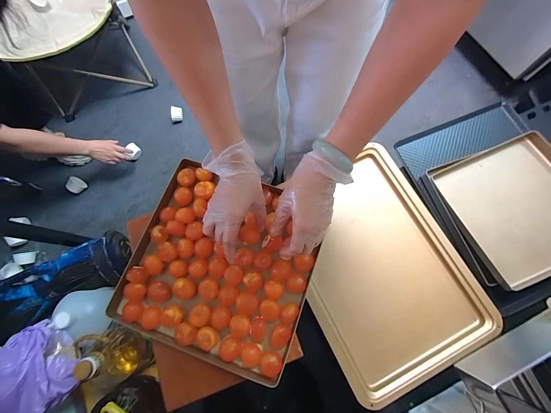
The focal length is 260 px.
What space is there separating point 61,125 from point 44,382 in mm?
1139

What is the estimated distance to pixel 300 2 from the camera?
0.39m

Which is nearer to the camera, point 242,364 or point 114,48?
point 242,364

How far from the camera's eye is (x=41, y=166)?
47.24 inches

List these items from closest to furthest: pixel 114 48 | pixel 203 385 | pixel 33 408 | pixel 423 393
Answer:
pixel 203 385 → pixel 423 393 → pixel 33 408 → pixel 114 48

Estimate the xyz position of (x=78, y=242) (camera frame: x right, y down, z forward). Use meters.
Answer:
(-0.711, 0.130, 0.938)

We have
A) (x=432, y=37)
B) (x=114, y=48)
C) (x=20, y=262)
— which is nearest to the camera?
(x=432, y=37)

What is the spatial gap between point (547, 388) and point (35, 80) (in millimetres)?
2018

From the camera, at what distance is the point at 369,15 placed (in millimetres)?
426

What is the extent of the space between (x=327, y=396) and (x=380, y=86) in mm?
1016

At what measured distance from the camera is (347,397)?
2.852ft

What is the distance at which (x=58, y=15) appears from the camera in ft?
3.53

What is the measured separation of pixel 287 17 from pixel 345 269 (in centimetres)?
50.8

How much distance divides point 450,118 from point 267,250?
1263 millimetres

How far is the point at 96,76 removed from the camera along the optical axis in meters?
1.22

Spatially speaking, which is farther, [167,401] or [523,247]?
[523,247]

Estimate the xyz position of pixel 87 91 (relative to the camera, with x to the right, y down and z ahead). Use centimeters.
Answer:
(-89.3, -54.5, 123.8)

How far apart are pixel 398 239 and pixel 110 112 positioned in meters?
1.39

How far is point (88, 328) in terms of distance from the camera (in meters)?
0.80

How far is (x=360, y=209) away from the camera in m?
0.64

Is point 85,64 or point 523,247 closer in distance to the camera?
point 523,247

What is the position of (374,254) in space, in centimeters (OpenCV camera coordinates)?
(23.3, 11.2, 61.3)

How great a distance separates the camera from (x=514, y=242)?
1.854ft
